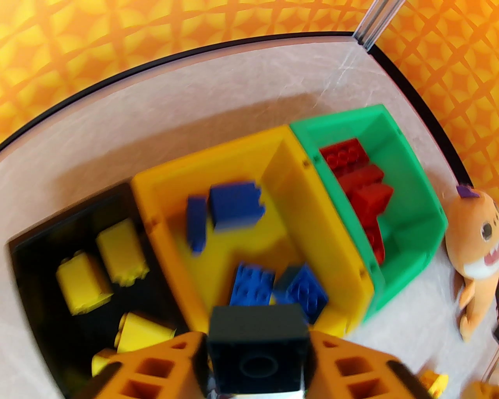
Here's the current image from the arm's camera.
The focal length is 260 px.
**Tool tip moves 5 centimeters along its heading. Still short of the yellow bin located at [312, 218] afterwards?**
Yes

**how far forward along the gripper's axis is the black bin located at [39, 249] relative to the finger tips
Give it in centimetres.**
Approximately 6.1 centimeters

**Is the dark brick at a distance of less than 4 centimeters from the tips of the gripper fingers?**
Yes

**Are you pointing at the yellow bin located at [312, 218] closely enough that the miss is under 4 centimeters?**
No

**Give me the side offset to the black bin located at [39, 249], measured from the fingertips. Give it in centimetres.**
Left 15.0 centimeters

